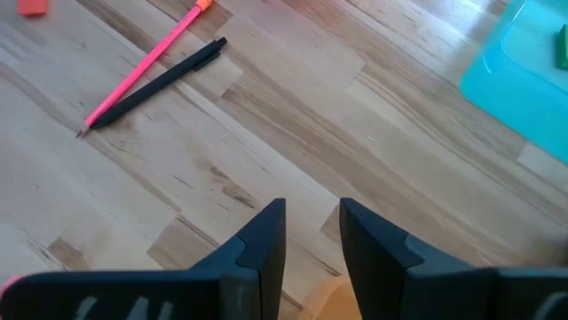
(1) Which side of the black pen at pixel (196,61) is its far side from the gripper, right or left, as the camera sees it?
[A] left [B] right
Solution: [A] left
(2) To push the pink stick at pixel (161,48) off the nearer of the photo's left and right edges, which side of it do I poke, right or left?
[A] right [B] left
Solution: [A] right
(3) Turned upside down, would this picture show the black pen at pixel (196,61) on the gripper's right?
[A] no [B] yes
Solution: [B] yes
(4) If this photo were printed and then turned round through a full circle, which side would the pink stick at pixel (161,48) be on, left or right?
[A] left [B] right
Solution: [A] left
